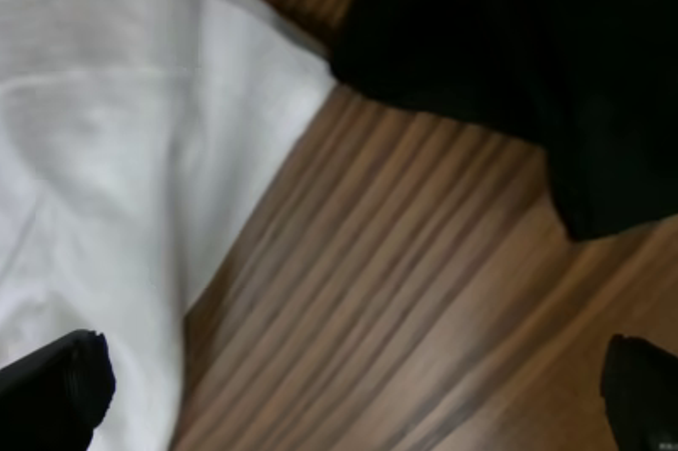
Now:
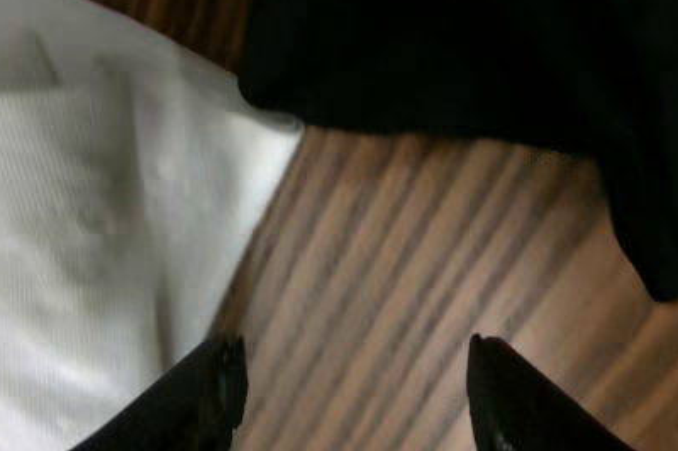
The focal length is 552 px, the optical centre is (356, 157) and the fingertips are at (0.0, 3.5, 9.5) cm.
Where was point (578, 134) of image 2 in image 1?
[533, 127]
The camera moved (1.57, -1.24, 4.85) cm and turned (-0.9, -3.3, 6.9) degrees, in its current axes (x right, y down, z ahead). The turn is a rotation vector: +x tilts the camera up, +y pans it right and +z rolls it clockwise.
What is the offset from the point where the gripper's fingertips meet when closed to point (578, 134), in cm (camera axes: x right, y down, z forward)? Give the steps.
Match in image 1: (533, 127)
Lens distortion: small
Without the rotation = (533, 127) rotated by (0.9, 3.3, -6.9) degrees = (563, 94)
Disparity in y = 94 − 134 = -40 px
Pixels from centre = 94 − 157 = -63 px
Depth = (focal length × move down − pixels from centre × move ahead) ÷ disparity = (552 × (-1.24) − (-63) × 4.85) ÷ (-40) = (-684.48 − (-305.55)) ÷ (-40) = -378.93 ÷ (-40) = 9.5 cm
Right of the camera = (x − centre x) × depth ÷ focal length = (578 − 356) × 9.5 ÷ 552 = 3.8 cm
Down from the camera = (y − centre y) × depth ÷ focal length = (134 − 157) × 9.5 ÷ 552 = -0.4 cm
Offset = (right, down, depth) − fingertips = (3.8, -0.4, 9.5) − (0.0, 3.5, 9.5) = (3.8, -3.9, 0.0) cm
If I closed now, would that point be between the fingertips? no
